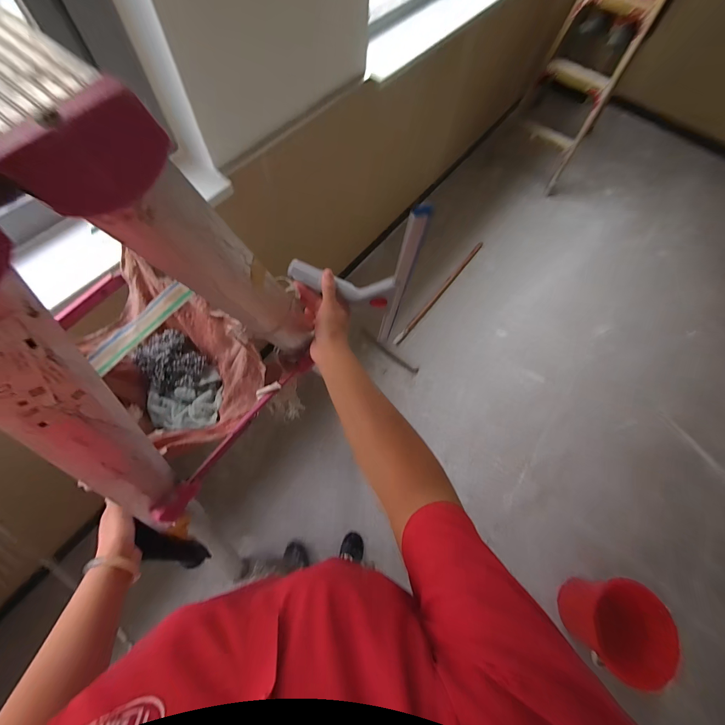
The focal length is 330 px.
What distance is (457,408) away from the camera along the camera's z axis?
6.094ft

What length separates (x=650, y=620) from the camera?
3.959 ft

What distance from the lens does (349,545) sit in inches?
54.60

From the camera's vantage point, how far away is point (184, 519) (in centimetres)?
56.7

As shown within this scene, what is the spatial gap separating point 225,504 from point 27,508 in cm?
72.9

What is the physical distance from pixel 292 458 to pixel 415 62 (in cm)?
166.4

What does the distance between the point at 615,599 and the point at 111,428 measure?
5.696 ft

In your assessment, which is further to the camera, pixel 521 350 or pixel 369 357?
pixel 521 350

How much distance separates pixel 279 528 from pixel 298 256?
126.4cm

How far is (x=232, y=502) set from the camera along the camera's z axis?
1421 millimetres

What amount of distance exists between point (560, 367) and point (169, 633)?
2.250 meters

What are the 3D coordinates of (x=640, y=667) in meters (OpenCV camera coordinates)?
(1.022, 1.119, 1.194)

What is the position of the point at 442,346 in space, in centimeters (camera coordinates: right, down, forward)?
(47.6, -9.7, 194.1)

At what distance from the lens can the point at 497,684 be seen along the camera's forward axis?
18.5 centimetres

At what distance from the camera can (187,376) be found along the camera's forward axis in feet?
2.028

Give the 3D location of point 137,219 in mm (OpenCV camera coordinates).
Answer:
(-151, -96, 219)

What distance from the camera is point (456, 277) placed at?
2092mm

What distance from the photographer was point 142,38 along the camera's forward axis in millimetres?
630

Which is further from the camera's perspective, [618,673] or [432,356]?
[432,356]

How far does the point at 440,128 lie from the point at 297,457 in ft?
5.647

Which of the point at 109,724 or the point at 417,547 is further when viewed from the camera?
the point at 417,547

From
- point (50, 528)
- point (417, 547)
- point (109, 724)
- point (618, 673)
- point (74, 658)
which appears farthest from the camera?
point (50, 528)

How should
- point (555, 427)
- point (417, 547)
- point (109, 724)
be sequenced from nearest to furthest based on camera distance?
point (109, 724) < point (417, 547) < point (555, 427)
